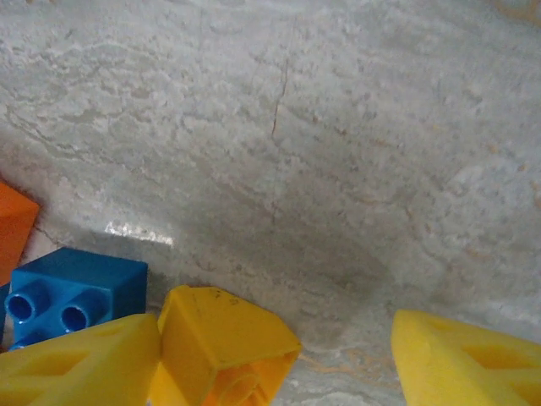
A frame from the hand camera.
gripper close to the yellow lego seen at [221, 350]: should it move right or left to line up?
Left.

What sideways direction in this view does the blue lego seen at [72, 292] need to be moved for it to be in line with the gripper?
Right.

